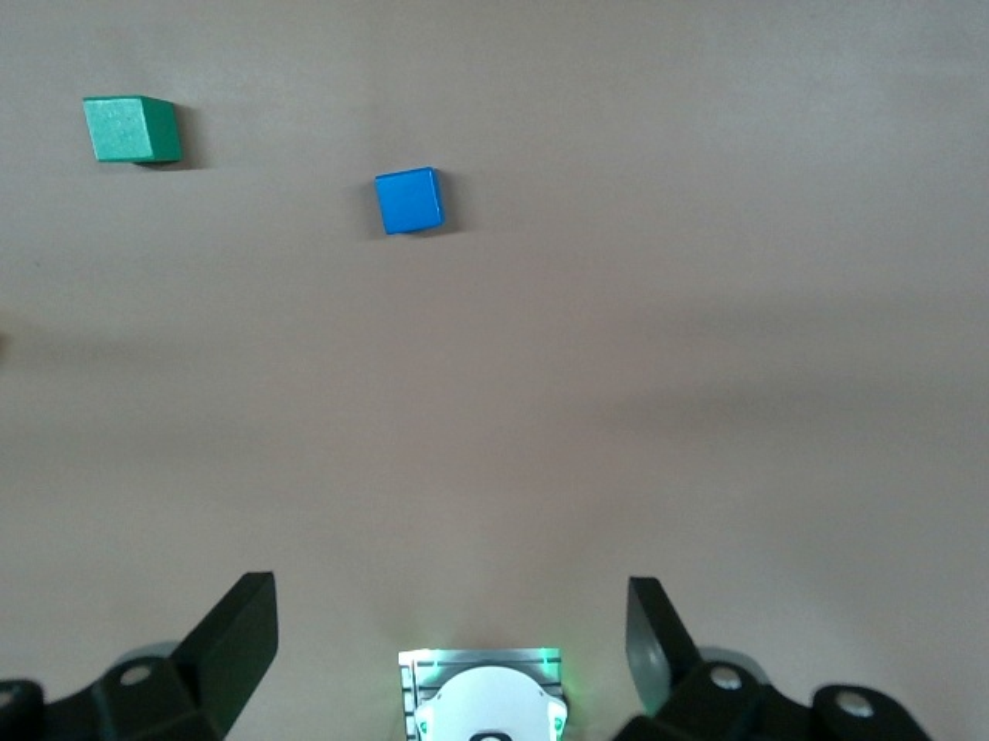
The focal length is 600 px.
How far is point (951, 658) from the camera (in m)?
0.742
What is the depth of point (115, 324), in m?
0.593
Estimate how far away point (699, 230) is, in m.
0.573
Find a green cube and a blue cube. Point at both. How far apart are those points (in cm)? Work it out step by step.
Green cube: at (132, 128), depth: about 48.9 cm
Blue cube: at (408, 201), depth: about 51.8 cm
Difference across the image: about 23.1 cm
Depth difference = 51.8 - 48.9 = 2.9 cm
Distance = sqrt(difference across the image^2 + depth difference^2) = sqrt(23.1^2 + 2.9^2) = 23.3 cm
